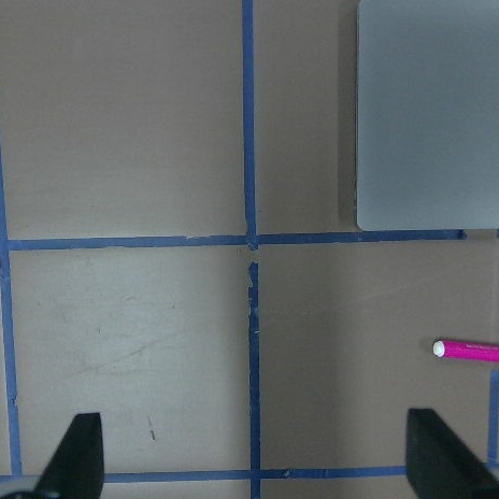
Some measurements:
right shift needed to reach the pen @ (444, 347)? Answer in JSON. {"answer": true}
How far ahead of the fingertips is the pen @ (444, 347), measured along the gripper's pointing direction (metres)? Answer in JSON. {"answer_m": 0.319}
